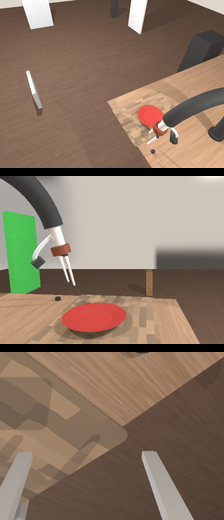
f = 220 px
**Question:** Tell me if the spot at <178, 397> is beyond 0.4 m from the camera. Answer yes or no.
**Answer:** yes

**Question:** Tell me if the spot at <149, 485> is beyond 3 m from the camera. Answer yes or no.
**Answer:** no

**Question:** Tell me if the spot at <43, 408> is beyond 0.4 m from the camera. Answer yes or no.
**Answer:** no

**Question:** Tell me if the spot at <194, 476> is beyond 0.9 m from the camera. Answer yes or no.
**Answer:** yes

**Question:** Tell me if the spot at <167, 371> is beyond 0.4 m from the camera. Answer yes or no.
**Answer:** no

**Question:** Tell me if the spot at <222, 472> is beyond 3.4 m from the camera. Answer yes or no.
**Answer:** no

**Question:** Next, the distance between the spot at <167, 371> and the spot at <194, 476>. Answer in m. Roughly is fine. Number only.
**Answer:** 1.46

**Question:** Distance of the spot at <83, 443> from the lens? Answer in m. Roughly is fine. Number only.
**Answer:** 0.21

